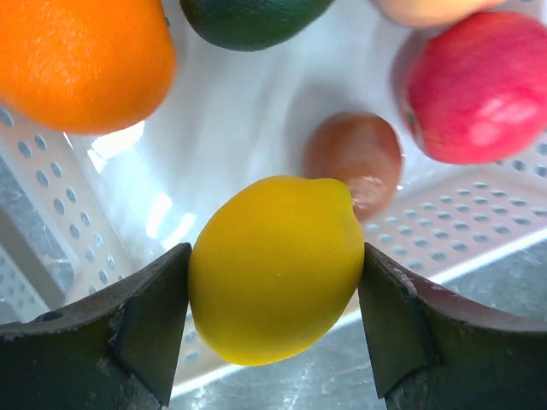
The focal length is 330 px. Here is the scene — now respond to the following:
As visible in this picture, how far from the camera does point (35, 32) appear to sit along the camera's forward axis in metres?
0.11

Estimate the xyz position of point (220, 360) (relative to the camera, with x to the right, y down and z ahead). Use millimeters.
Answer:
(-30, 80, 170)

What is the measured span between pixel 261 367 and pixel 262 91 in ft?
0.73

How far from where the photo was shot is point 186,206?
0.702 ft

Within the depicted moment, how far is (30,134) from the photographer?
15.5 cm

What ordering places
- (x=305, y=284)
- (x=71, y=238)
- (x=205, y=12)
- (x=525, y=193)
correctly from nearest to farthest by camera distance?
(x=305, y=284) < (x=205, y=12) < (x=71, y=238) < (x=525, y=193)

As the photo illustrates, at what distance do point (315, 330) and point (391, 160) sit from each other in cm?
10.8

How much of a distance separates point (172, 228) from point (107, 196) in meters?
0.04

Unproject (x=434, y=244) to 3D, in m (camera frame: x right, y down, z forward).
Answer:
(0.093, 0.024, 0.197)

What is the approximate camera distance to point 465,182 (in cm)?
24.3

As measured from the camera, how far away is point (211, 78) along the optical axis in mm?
190

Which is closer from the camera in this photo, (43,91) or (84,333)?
(84,333)

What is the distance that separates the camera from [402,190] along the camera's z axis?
0.25 meters

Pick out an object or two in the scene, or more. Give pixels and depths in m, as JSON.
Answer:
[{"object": "orange fruit", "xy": [80, 60], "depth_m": 0.116}, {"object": "dark green fruit", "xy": [249, 17], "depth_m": 0.139}, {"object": "yellow fruit", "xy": [275, 269], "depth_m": 0.110}, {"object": "brownish fruit", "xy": [354, 158], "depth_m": 0.181}, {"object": "red fruit", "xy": [479, 84], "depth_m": 0.157}]

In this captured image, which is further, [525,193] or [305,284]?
[525,193]

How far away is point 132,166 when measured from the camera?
19.7cm

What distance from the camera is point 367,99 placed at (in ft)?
0.72

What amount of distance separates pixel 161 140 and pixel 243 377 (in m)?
0.20
